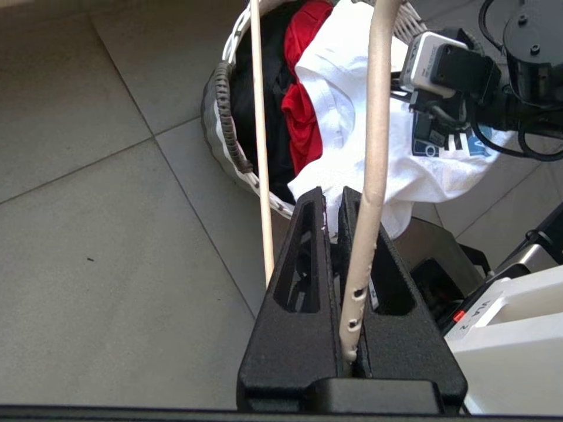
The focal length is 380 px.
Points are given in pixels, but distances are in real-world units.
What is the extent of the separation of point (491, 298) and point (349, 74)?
35.2 centimetres

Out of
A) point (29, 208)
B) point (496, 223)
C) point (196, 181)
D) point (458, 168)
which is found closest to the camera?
point (458, 168)

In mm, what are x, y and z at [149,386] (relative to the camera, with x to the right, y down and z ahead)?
(-243, 325, 711)

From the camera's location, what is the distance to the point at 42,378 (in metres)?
0.636

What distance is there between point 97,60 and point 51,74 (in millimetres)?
77

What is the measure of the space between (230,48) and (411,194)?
28.4 centimetres

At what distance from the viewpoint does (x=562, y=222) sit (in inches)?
23.52

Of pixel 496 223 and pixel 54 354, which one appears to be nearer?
pixel 54 354

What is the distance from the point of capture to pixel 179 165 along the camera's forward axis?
0.739 meters

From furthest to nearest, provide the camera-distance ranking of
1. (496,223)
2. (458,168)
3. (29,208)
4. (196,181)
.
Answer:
(496,223), (196,181), (29,208), (458,168)

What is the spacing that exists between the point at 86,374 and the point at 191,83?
0.561m

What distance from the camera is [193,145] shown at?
753mm

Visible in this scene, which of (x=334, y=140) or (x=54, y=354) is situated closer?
(x=334, y=140)

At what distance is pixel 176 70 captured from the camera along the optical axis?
0.741m

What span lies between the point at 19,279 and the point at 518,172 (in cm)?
135.6

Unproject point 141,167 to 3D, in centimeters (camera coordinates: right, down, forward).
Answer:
(-25.4, -7.9, 71.0)

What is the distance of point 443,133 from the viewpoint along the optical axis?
47.5 centimetres

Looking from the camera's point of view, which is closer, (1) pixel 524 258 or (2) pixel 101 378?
(1) pixel 524 258

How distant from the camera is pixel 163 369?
0.723 m

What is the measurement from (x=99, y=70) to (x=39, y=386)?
1.778 feet

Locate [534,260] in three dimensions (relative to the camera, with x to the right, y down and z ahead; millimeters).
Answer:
(380, 74, 553)

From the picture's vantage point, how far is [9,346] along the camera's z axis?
61.7 cm

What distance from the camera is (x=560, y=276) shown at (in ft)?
1.338
